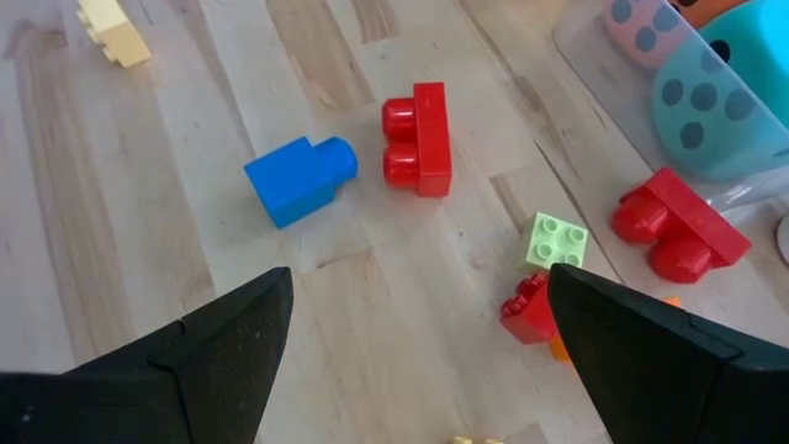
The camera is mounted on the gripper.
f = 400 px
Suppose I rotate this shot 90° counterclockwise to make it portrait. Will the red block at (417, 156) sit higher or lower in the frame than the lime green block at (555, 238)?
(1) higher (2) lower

2

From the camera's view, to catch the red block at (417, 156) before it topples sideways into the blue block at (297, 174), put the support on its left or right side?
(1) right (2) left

2

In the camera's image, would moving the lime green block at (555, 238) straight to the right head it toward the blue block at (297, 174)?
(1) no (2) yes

1

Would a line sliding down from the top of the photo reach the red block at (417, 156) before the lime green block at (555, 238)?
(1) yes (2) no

1

